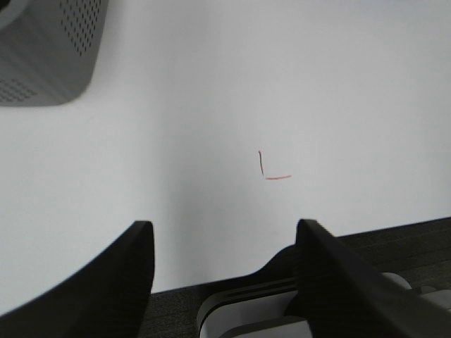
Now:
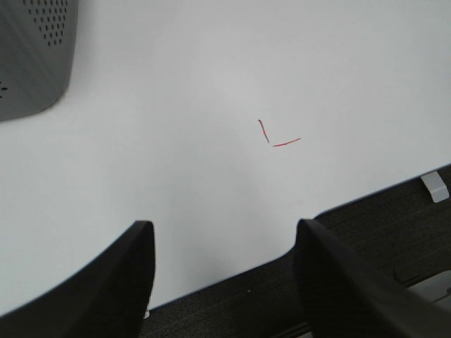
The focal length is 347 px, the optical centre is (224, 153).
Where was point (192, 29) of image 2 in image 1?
[216, 46]
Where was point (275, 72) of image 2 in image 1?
[284, 106]
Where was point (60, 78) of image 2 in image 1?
[85, 78]
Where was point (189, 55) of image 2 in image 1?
[208, 73]
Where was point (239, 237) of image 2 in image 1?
[220, 254]
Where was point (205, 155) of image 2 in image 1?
[205, 175]
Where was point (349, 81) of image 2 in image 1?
[346, 129]
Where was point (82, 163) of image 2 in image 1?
[95, 161]
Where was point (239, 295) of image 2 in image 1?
hidden
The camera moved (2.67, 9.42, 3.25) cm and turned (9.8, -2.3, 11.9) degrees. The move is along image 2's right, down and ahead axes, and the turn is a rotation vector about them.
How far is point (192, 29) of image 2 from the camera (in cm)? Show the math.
Same point in image 1: (216, 46)
Lens distortion: small
Corrected for the turn = (216, 46) rotated by (-9.8, 2.3, -11.9) degrees = (215, 110)
Parallax in y = 110 - 29 = 81 px
Pixels from centre = 110 - 153 = -43 px
Depth = (focal length * move down - pixels from centre * move ahead) / parallax = (347 * 9.42 - (-43) * 3.25) / 81 = (3268.74 - (-139.75)) / 81 = 3408.49 / 81 = 42.1 cm
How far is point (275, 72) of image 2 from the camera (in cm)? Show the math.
Same point in image 1: (284, 106)
Lens distortion: small
Corrected for the turn = (284, 106) rotated by (-9.8, 2.3, -11.9) degrees = (293, 152)
Parallax in y = 152 - 72 = 80 px
Pixels from centre = 152 - 153 = -1 px
Depth = (focal length * move down - pixels from centre * move ahead) / parallax = (347 * 9.42 - (-1) * 3.25) / 80 = (3268.74 - (-3.25)) / 80 = 3271.99 / 80 = 40.9 cm
